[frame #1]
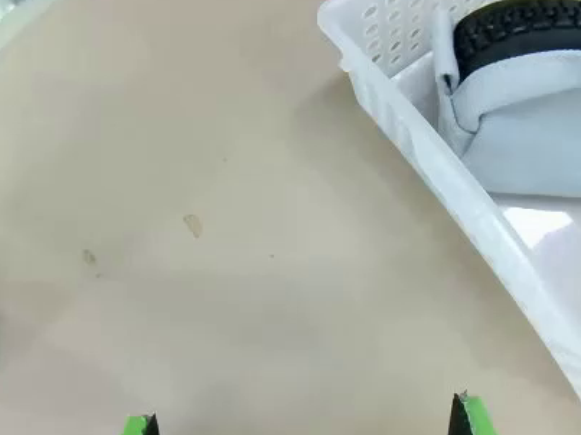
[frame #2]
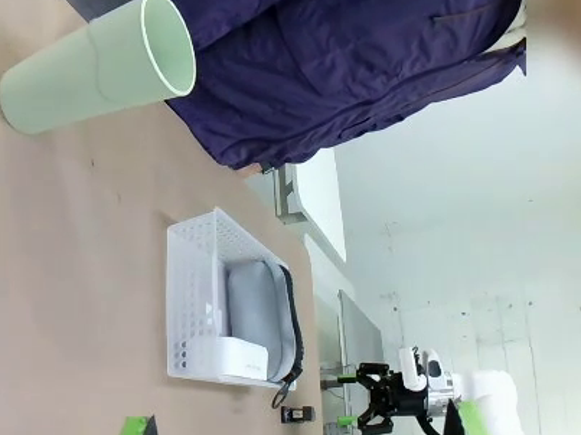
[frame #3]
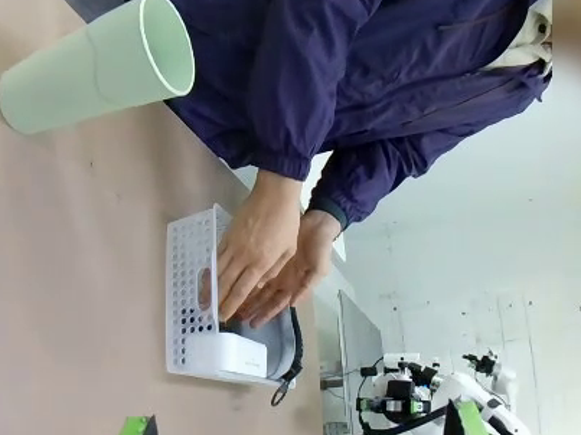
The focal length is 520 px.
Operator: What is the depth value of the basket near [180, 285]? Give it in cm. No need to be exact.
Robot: approx. 62 cm
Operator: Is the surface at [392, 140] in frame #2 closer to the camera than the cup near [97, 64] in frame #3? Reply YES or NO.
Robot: NO
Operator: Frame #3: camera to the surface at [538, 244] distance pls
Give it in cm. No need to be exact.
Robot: approx. 346 cm
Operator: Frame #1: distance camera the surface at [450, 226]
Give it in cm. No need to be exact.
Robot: approx. 24 cm
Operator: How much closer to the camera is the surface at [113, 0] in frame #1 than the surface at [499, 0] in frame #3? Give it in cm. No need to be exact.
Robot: 36 cm
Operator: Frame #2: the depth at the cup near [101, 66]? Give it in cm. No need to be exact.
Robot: approx. 37 cm
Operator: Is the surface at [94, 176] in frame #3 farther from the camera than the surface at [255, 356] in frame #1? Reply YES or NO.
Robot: YES
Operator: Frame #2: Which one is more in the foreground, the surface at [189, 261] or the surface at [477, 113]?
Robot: the surface at [189, 261]
